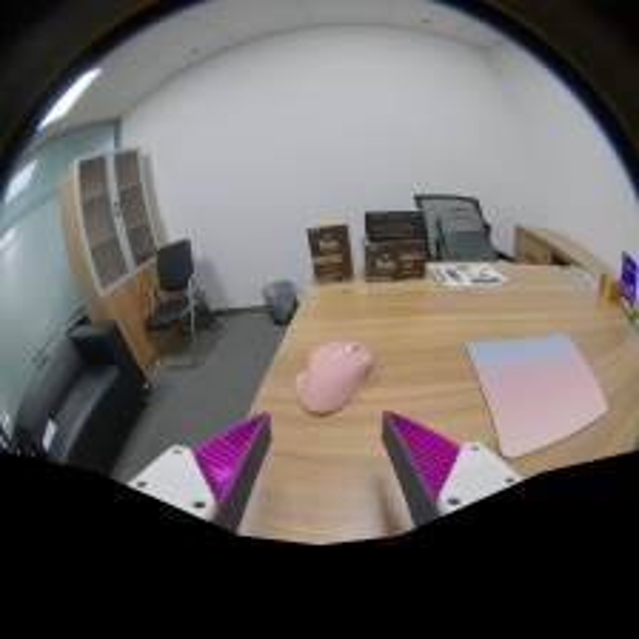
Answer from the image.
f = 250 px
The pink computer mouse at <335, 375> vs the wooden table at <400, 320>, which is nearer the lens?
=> the pink computer mouse
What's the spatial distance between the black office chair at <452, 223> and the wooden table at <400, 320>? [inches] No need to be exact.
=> 39 inches
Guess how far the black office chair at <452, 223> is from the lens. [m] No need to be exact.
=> 1.11 meters
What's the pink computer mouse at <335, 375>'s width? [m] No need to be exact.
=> 0.07 meters
